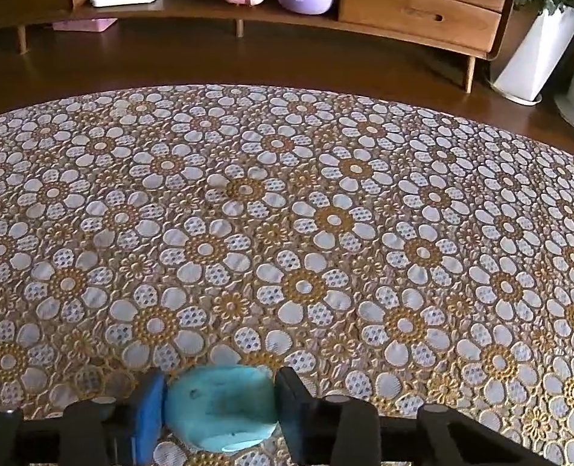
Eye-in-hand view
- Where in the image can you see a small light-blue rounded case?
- (221, 416)
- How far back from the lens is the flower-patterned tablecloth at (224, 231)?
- roughly 8.5in
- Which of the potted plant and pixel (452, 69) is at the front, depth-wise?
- the potted plant
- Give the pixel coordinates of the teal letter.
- I don't see any teal letter in this image.
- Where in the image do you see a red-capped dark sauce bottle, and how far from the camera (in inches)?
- I don't see any red-capped dark sauce bottle in this image.
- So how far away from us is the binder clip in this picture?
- This photo doesn't show any binder clip.
